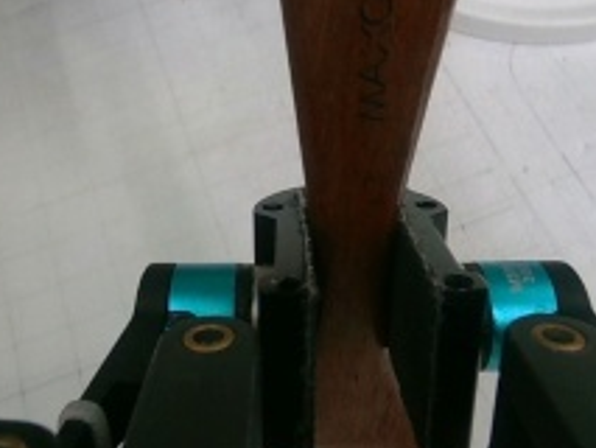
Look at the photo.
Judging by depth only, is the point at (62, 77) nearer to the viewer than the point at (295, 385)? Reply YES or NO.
NO

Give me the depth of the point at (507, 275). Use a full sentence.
The camera sees the point at (507, 275) at a depth of 82 mm.

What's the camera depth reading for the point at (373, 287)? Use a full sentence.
From where the picture was taken, the point at (373, 287) is about 97 mm away.

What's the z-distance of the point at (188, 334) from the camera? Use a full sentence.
Looking through the camera, the point at (188, 334) is about 66 mm away.

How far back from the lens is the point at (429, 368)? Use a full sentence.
The estimated depth of the point at (429, 368) from the camera is 78 mm.

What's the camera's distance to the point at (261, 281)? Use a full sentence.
Seen from the camera, the point at (261, 281) lies at a depth of 79 mm.

